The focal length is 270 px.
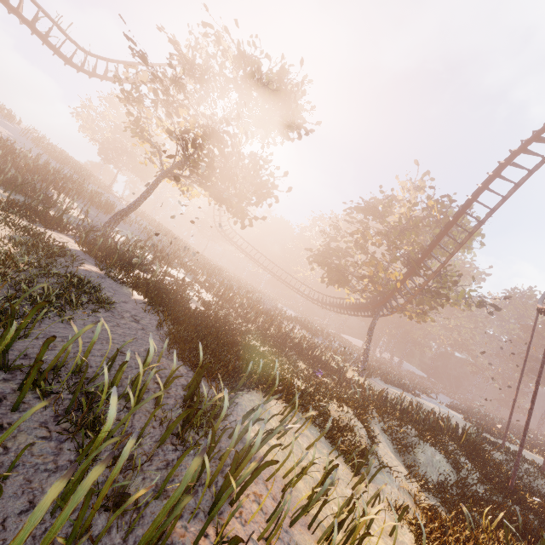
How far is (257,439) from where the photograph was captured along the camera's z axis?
388 cm

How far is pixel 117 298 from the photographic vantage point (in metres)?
9.05

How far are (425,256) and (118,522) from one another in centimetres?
2271

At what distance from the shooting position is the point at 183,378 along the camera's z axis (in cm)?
629

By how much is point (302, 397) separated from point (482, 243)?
22363mm

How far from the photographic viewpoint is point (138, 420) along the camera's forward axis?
4156 millimetres

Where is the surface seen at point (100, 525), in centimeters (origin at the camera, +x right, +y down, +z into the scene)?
(-159, 235, 253)

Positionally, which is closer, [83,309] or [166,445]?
[166,445]

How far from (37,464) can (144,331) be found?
5085mm

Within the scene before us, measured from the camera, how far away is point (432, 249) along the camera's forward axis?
2031cm

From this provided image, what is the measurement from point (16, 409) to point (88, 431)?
0.84 meters

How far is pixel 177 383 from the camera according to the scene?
591 centimetres

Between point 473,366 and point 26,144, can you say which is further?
point 473,366

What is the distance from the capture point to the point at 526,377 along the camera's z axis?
6047 cm

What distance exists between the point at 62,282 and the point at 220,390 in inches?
197

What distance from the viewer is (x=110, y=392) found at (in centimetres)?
428

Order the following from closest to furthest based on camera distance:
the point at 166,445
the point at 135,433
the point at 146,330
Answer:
the point at 135,433
the point at 166,445
the point at 146,330

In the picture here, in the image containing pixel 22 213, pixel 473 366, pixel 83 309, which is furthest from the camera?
pixel 473 366

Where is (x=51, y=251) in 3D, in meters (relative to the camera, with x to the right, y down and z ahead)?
(-7.17, -0.68, 8.84)

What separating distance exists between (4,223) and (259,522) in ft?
38.8

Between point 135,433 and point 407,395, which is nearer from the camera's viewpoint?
point 135,433

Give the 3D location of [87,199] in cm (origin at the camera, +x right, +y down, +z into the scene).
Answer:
(-1656, -651, 2436)

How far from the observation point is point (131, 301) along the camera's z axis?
9555 mm
